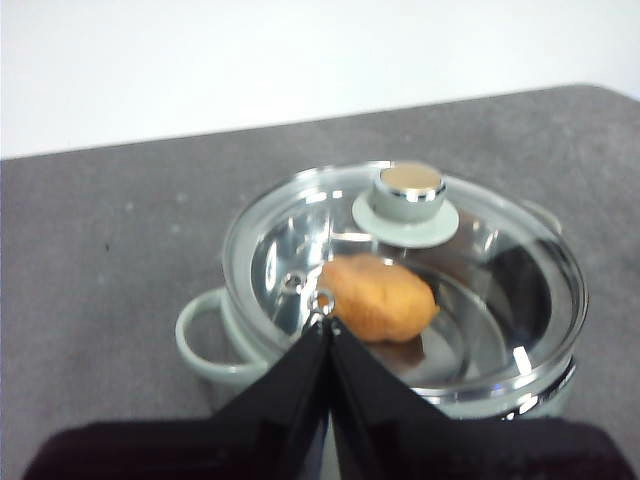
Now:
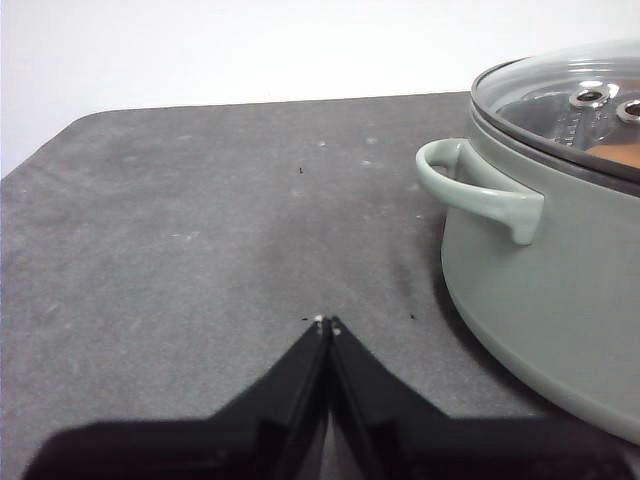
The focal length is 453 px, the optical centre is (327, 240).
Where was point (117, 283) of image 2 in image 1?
out of view
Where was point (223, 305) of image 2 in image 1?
[31, 436]
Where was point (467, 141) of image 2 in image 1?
[224, 294]
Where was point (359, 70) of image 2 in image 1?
[164, 112]
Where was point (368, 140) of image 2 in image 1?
[178, 198]
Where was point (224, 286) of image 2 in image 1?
[31, 413]
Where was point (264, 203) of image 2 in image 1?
[69, 297]
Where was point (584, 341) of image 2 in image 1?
hidden
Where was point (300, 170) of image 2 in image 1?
[107, 247]
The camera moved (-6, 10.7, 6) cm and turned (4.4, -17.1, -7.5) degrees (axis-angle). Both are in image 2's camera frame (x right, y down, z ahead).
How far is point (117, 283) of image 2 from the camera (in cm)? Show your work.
Match in image 1: out of view, so can't triangulate
Estimated depth: about 35.0 cm
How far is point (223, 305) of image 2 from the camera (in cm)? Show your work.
Match in image 1: (31, 436)
Lens distortion: small
Without the rotation = (31, 436) rotated by (-4.4, 17.1, 7.5) degrees = (169, 420)
Shift in y = 420 - 305 = 115 px
Pixels from centre = 420 - 240 = 180 px
Depth = (focal length * move down - pixels from centre * move ahead) / shift = (453 * 10.7 - 180 * 6) / 115 = (4847.1 - 1080) / 115 = 3767.1 / 115 = 32.8 cm
